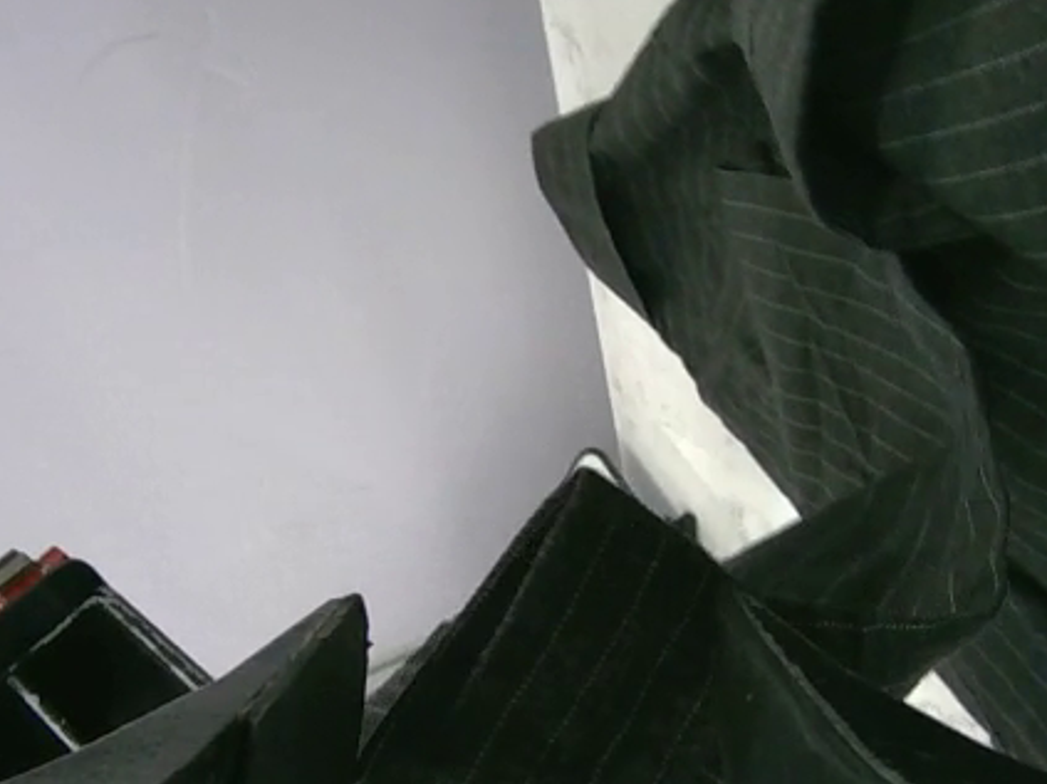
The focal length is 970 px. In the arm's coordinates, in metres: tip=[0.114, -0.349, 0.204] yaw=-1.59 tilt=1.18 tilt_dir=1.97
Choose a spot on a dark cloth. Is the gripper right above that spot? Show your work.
Dark cloth: at (956, 176)
Where the gripper would land: right of the image
Error right in the image ≈ -0.067 m
Error up in the image ≈ -0.057 m
Image right, in the arm's axes = (cos(yaw), sin(yaw)) = (cos(-1.59), sin(-1.59)) = (-0.019, -1.000)
Image up, in the arm's axes = (-sin(yaw), cos(yaw)) = (1.000, -0.019)
Move = error right × image right + error up × image up = -0.067 × (-0.019, -1.000) + (-0.057) × (1.000, -0.019) = (-0.056, 0.068) m
Goal = tip + move = (0.114, -0.349) + (-0.056, 0.068) = (0.058, -0.281) m
Length of the move = √((-0.056)² + 0.068²) = 0.088 m
Lined up (within 0.02 m)? 0.088 ≥ 0.02, so no
